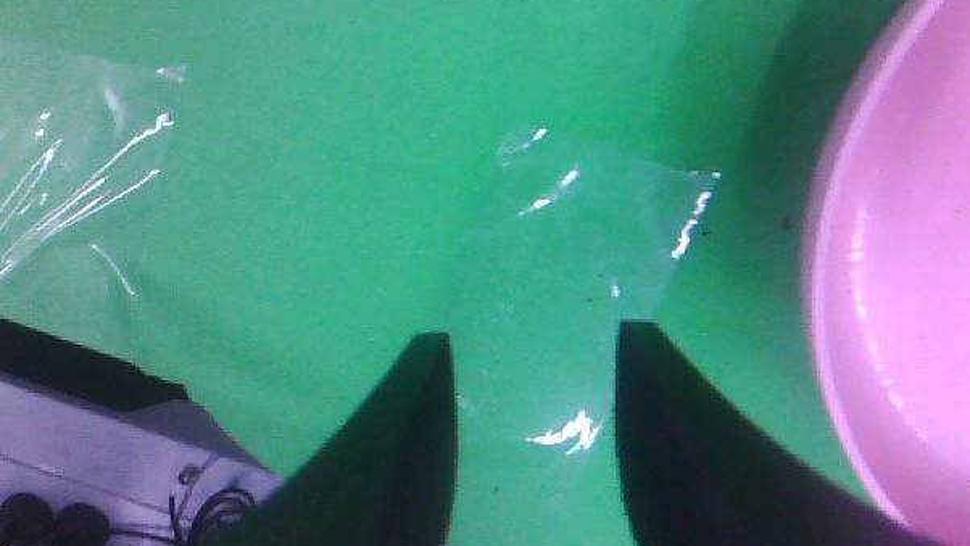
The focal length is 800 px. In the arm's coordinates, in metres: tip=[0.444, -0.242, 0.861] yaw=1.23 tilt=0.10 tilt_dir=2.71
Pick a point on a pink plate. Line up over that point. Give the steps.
Pink plate: at (935, 305)
Spot straight below the gripper: (520, 210)
Offset right in the picture: about 0.115 m
Offset up in the picture: about -0.024 m
Picture right, in the arm's axes = (cos(yaw), sin(yaw)) = (cos(1.23), sin(1.23)) = (0.334, 0.942)
Picture up, in the arm's axes = (-sin(yaw), cos(yaw)) = (-0.942, 0.334)
Move = offset right * picture right + offset up * picture up = 0.115 * (0.334, 0.942) + (-0.024) * (-0.942, 0.334) = (0.061, 0.100) m
New position = tip + move = (0.444, -0.242) + (0.061, 0.100) = (0.505, -0.142) m
Distance to move = sqrt(0.061^2 + 0.100^2) = 0.117 m
Already lined up (within 0.02 m)? 0.117 >= 0.02, so no
